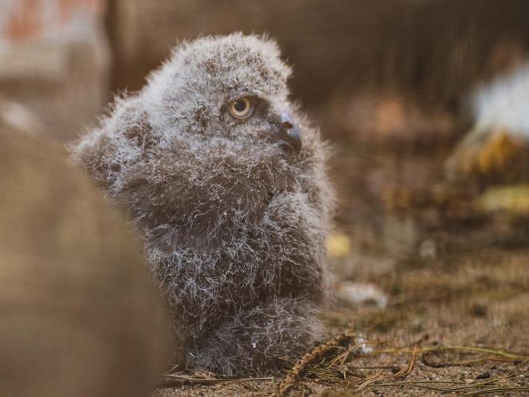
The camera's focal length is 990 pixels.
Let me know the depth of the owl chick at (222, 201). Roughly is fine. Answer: 624 mm
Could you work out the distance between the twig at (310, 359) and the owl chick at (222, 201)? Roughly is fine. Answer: 120 mm
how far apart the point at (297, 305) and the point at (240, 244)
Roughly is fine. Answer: 68 mm
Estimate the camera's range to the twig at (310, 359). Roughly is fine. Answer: 647 mm
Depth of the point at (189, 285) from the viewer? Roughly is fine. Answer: 627 mm
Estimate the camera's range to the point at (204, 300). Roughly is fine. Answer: 630 mm
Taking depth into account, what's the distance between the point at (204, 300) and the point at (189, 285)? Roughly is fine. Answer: 14 mm
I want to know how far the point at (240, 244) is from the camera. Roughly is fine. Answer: 633 mm
